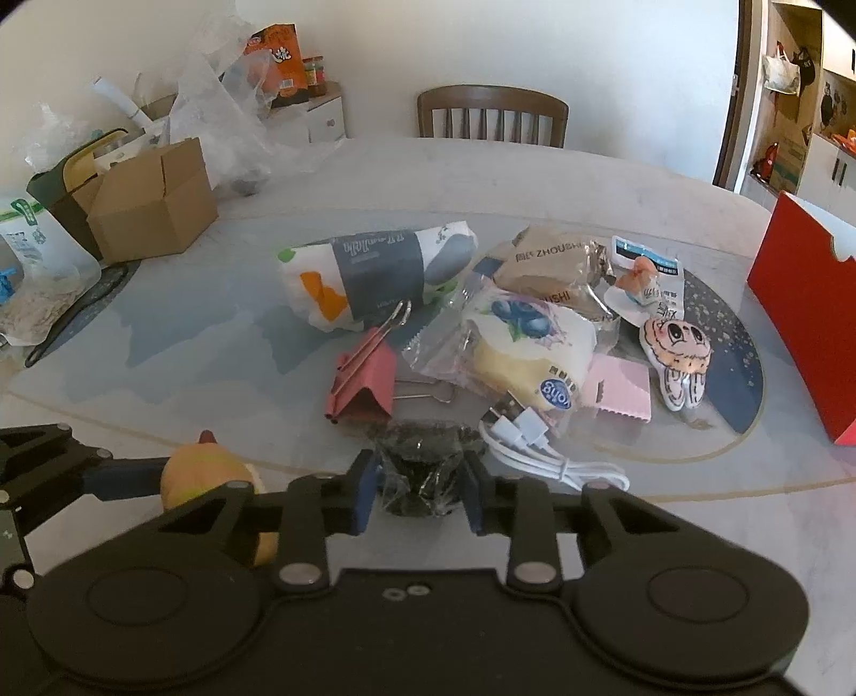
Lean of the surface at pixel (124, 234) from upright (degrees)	1
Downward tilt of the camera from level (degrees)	44
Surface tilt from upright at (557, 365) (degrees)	64
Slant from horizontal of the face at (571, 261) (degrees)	26
